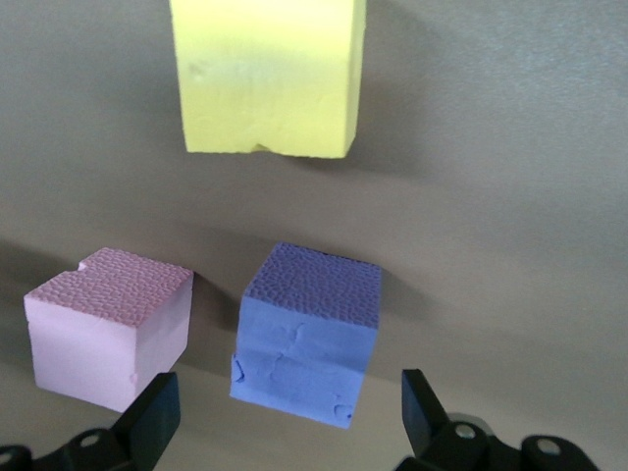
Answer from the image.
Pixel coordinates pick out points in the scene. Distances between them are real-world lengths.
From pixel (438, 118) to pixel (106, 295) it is 18.6 centimeters.
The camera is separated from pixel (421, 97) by 17.1 centimeters.
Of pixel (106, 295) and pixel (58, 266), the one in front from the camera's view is pixel (106, 295).
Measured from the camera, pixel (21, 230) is 24.1 centimeters away.
